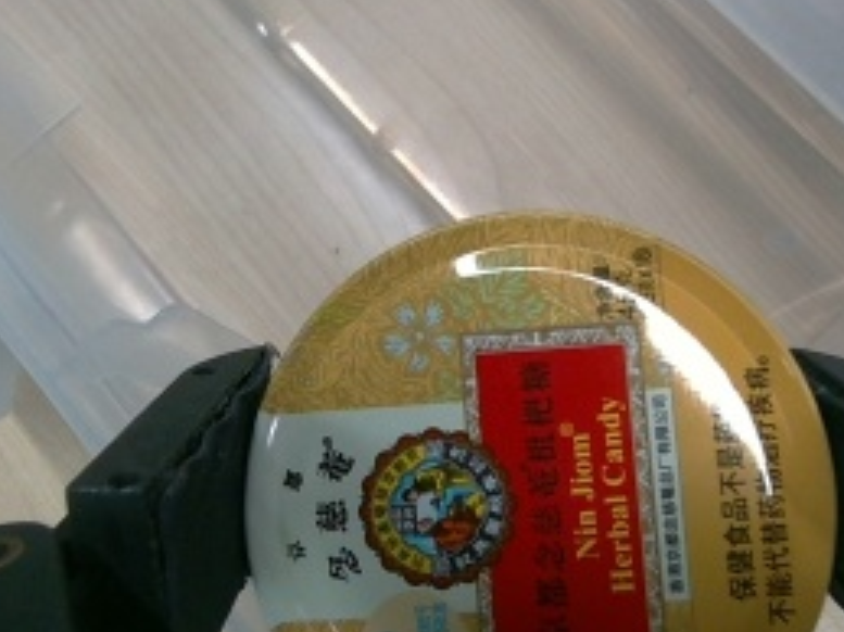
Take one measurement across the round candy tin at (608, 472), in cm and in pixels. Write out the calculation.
Real span ≈ 6.0 cm
Opposite edges: (252, 472), (829, 472)
Apparent span = 829 - 252 = 577 px
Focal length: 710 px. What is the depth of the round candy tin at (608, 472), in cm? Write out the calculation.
Depth = focal length × real span / apparent span = 710 × 6.0 / 577 = 7.4 cm
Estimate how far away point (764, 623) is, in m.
0.070
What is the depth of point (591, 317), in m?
0.074
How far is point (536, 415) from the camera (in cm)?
7.3
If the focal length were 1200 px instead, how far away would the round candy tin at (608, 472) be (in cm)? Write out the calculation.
Depth = focal length × real span / apparent span = 1200 × 6.0 / 577 = 12.5 cm
